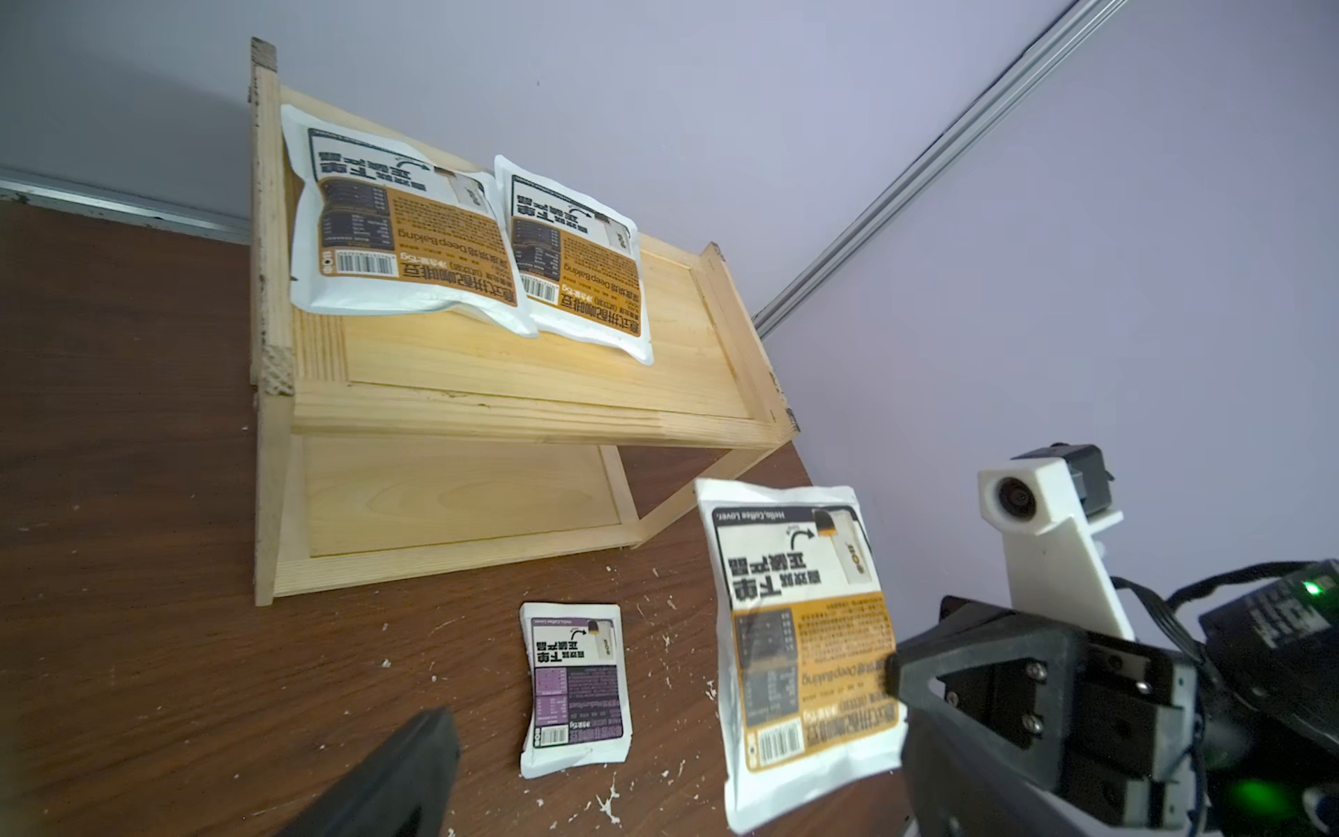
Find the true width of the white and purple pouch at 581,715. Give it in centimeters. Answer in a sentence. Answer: Width-wise, the white and purple pouch at 581,715 comes in at 8.2 centimetres.
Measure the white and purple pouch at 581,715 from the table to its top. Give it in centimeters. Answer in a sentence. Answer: The white and purple pouch at 581,715 rises 1.6 centimetres from the table.
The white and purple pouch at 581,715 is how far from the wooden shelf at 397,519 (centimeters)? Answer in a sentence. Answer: The vector from the wooden shelf at 397,519 to the white and purple pouch at 581,715 has a length of 20.2 centimetres.
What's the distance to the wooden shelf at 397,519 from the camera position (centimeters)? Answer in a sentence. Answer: The wooden shelf at 397,519 is at a depth of 35.4 centimetres.
